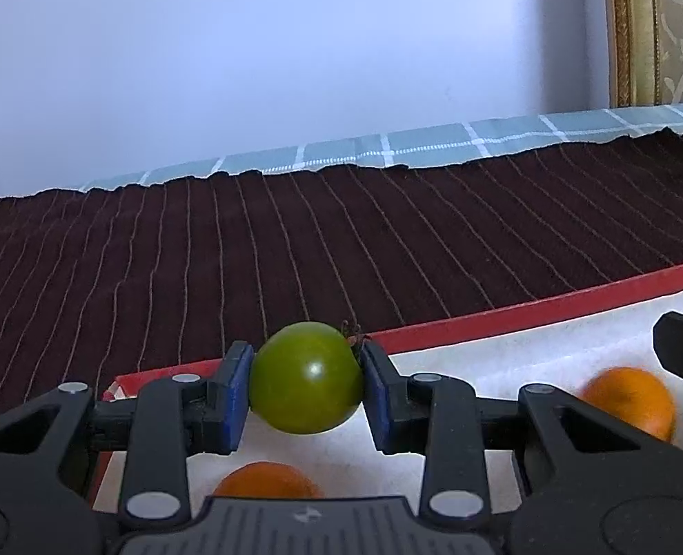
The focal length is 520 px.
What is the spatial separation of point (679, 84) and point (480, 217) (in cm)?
48.8

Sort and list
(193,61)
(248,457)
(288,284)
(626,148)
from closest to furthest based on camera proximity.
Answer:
(248,457), (288,284), (626,148), (193,61)

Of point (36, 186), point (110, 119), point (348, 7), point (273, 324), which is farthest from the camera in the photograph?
point (36, 186)

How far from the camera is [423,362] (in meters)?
0.22

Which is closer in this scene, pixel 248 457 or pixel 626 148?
pixel 248 457

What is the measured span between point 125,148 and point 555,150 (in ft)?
2.38

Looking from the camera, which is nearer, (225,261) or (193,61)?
(225,261)

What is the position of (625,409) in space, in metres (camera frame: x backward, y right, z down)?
(-0.160, 0.101, 0.049)

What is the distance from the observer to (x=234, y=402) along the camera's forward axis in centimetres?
11.1

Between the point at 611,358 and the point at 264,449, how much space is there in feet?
0.54

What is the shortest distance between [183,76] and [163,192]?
0.39 m

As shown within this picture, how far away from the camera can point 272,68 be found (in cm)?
74.8

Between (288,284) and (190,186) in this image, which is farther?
(190,186)

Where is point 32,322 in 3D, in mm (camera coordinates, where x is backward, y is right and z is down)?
(-320, -217, 37)

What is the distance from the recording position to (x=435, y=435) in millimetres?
83

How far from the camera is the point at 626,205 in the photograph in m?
0.34

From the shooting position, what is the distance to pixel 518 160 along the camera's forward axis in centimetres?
41.6

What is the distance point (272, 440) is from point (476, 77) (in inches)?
26.27

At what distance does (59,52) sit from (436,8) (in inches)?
25.49

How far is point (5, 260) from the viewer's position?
0.41 m

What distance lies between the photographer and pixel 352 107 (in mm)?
770

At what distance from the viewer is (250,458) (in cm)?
20.9

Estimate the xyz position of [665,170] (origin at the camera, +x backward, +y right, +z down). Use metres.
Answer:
(-0.372, 0.279, -0.083)
